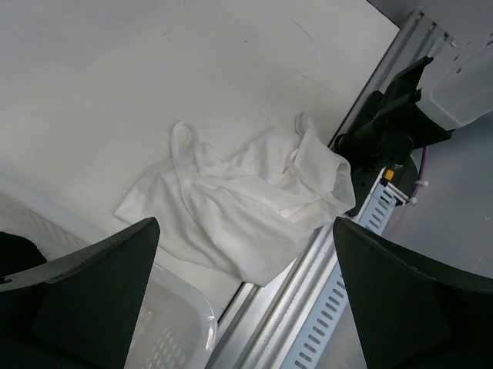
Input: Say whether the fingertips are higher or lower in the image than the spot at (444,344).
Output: higher
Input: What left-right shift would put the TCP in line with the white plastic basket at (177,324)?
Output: 66 mm left
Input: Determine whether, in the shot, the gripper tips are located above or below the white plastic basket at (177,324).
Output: above
